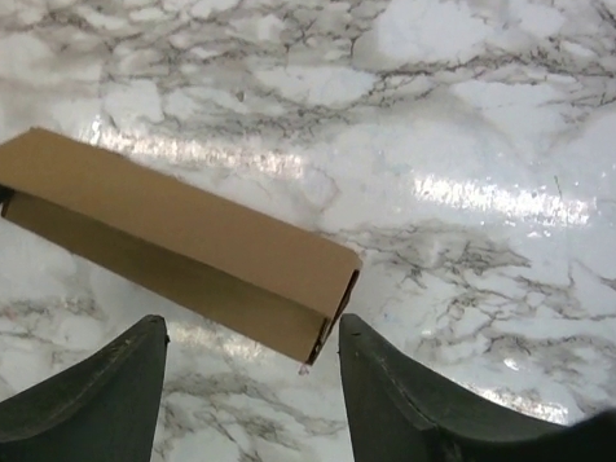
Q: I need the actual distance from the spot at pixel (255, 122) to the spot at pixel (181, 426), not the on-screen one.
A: 213 mm
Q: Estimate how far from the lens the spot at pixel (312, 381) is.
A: 329 mm
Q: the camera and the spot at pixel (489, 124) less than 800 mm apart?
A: Yes
